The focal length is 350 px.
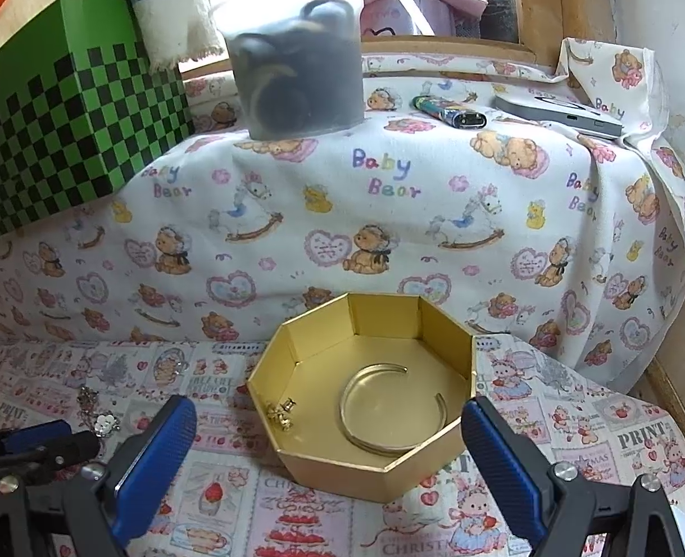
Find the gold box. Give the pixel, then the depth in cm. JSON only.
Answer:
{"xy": [377, 480], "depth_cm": 12.9}

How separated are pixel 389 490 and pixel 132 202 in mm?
223

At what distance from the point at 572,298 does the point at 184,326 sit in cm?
30.1

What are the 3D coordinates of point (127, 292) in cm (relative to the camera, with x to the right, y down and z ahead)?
(-17.1, 0.9, 23.6)

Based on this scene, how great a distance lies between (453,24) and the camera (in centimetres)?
29.8

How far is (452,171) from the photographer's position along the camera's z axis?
0.560ft

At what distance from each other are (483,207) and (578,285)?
101 mm

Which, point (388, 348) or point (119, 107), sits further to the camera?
point (388, 348)

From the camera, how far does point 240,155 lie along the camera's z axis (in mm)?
178

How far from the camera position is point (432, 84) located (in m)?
0.238

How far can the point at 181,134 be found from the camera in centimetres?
24.4

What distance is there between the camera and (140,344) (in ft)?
0.852

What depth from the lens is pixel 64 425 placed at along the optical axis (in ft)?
0.556

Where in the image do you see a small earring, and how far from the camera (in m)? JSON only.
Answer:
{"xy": [283, 413], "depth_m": 0.195}

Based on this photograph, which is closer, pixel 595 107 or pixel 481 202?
pixel 481 202

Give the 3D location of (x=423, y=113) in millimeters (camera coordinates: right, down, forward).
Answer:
(59, -119, 223)

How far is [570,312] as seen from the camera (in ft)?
0.707

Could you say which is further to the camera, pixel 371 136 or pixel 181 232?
pixel 181 232

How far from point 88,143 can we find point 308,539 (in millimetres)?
242

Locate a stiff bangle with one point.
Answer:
[391,410]
